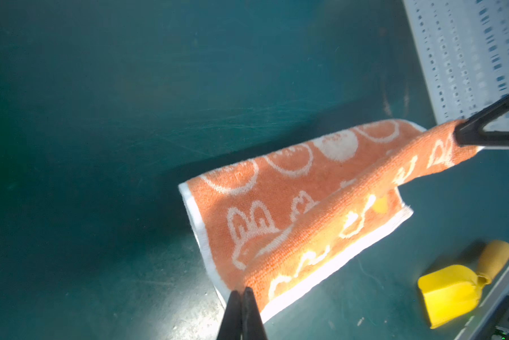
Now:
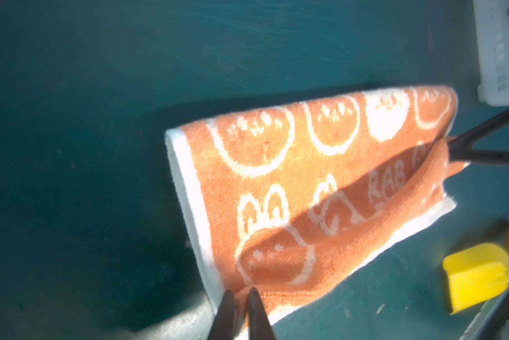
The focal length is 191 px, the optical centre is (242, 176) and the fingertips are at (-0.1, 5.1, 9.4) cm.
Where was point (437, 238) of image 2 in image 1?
[411, 260]
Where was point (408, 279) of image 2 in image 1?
[385, 297]
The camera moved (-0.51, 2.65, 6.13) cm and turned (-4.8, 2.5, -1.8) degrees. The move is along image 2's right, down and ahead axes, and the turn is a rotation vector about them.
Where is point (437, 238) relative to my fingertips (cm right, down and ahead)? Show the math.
In image 1: (411, 260)
Lens distortion: small
Corrected for the turn = (411, 260) rotated by (4.8, -2.5, 1.8) degrees = (389, 244)
Shift in x = 389 - 437 = -48 px
Pixels from centre = 389 - 242 = 147 px
Depth = (focal length * move right - pixels from centre * move ahead) / shift = (191 * (-0.51) - 147 * 6.13) / (-48) = (-97.41 - 901.11) / (-48) = -998.52 / (-48) = 20.8 cm
Right of the camera ~ 21.4 cm
Down from the camera ~ 6.2 cm
Offset = (right, down, depth) - fingertips = (21.4, 6.2, 20.8) - (-0.1, 5.1, 9.4) = (21.5, 1.1, 11.4) cm
Between the fingers? no
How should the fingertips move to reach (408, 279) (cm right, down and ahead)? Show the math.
In image 1: (385, 297)
Lens distortion: small
Corrected for the turn = (385, 297) rotated by (4.8, -2.5, 1.8) degrees = (363, 276)
Shift in x = 363 - 408 = -45 px
Pixels from centre = 363 - 242 = 121 px
Depth = (focal length * move right - pixels from centre * move ahead) / shift = (191 * (-0.51) - 121 * 6.13) / (-45) = (-97.41 - 741.73) / (-45) = -839.14 / (-45) = 18.6 cm
Right of the camera ~ 16.3 cm
Down from the camera ~ 9.3 cm
Offset = (right, down, depth) - fingertips = (16.3, 9.3, 18.6) - (-0.1, 5.1, 9.4) = (16.4, 4.2, 9.2) cm
Between the fingers? no
